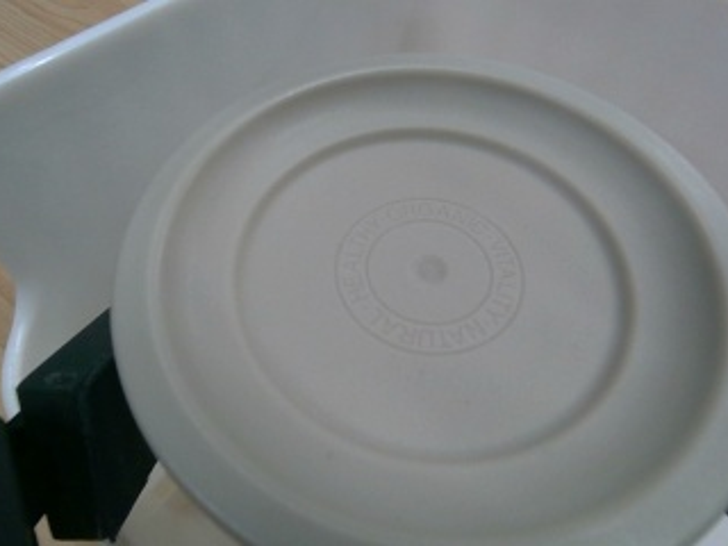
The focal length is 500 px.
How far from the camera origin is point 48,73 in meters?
0.082

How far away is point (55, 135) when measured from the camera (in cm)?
8.7

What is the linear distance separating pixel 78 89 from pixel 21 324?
4.6cm

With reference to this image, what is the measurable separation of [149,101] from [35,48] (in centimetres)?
19.9

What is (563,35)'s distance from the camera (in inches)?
4.77

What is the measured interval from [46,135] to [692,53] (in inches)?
5.13

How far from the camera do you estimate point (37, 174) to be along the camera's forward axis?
0.284 ft

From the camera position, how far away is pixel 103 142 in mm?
94

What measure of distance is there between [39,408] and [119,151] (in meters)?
0.053

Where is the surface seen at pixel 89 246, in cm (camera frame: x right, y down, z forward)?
(-5.7, -0.5, 10.1)

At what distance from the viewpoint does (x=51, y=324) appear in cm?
10.1

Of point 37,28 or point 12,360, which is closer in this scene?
point 12,360

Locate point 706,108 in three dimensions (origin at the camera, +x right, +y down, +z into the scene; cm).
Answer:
(7.7, -3.7, 11.0)

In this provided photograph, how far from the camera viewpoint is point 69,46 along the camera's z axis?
83 millimetres

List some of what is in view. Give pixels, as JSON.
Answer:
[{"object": "round off-white lid", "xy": [442, 301]}]

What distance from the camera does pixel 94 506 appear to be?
0.069 meters

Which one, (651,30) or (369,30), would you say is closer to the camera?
(651,30)

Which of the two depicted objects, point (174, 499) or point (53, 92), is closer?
point (53, 92)
